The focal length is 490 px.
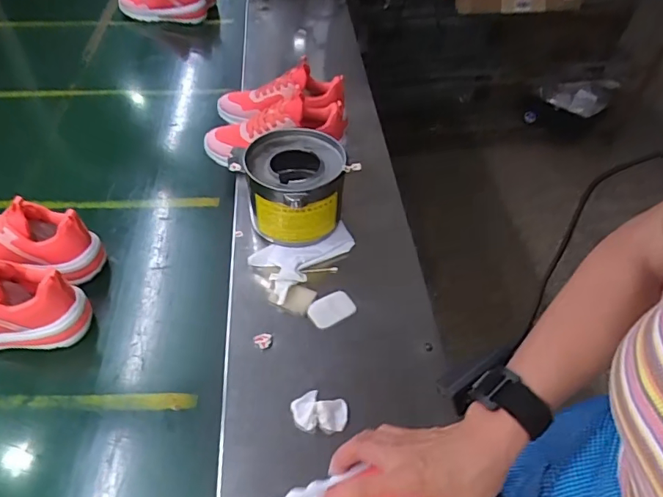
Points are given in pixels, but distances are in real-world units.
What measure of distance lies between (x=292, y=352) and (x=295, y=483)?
0.498 feet

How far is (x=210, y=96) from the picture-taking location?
105.2cm

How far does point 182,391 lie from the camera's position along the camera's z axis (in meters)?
0.59

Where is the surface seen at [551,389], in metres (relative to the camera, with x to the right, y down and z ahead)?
(0.167, 0.108, 0.383)

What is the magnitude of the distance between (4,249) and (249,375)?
375mm

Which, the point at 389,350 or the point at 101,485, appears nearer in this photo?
the point at 101,485

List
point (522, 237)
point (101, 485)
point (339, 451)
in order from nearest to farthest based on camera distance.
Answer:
point (339, 451), point (101, 485), point (522, 237)

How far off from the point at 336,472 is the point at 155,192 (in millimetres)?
556

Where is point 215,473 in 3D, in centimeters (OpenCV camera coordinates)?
(-12.5, 24.2, 51.4)

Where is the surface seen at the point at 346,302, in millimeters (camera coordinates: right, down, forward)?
(19, 71, 642)

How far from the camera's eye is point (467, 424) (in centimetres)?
39.9

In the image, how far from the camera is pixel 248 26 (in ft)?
4.37

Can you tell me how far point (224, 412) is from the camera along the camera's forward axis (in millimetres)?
542

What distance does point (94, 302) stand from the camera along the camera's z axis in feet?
2.19

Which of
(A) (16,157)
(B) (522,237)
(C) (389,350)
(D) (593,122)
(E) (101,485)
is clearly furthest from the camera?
(D) (593,122)

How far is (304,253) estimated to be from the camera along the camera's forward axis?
2.241ft

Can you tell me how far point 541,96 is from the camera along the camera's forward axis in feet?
6.40

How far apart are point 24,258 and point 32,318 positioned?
11.2 cm

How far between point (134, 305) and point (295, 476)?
325 mm

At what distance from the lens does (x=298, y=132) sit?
722 millimetres

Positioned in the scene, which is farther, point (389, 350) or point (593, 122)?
point (593, 122)

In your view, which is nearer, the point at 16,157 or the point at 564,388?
the point at 564,388

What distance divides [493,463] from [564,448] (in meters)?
0.09
